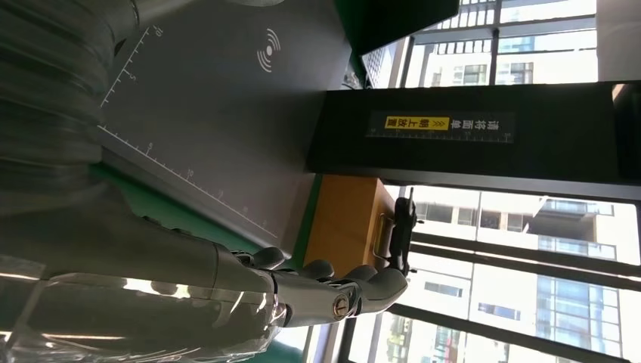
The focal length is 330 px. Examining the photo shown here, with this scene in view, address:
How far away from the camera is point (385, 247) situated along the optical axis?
27.55 inches

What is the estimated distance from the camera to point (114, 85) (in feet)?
0.80

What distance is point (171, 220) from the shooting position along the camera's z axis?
1.047ft

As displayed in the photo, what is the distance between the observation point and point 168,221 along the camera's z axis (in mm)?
316

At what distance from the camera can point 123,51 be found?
9.78 inches

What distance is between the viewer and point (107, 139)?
0.800 ft

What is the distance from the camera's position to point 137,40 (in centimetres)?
25.7
